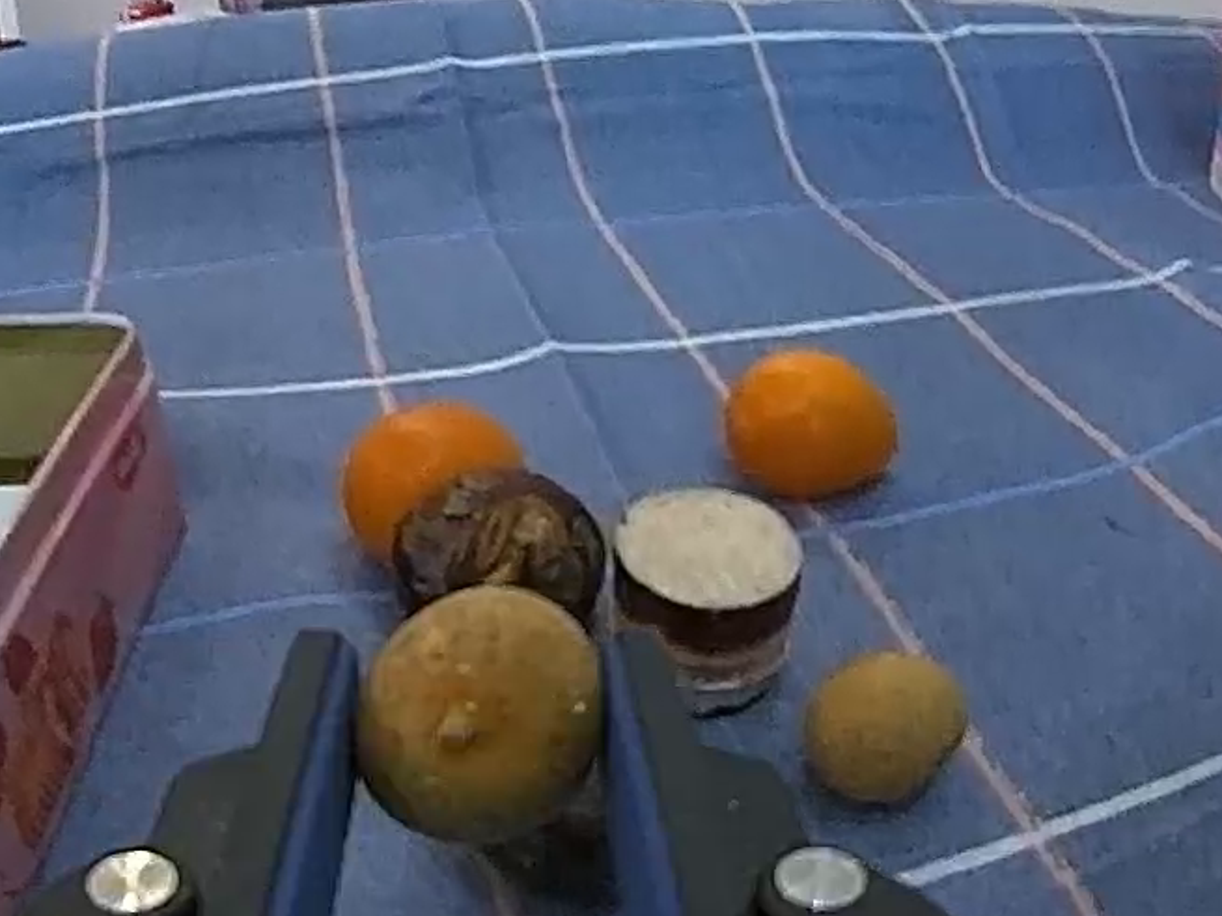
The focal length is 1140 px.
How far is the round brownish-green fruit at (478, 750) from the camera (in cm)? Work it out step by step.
Real span ≈ 2.6 cm
Edge pixels: (478, 586), (478, 844)
Apparent span = 844 − 586 = 258 px
Distance = focal length × real span ÷ apparent span = 1140 × 2.6 ÷ 258 = 11.5 cm
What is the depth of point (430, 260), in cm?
38.1
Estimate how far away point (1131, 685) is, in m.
0.19
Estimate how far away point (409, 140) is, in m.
0.43
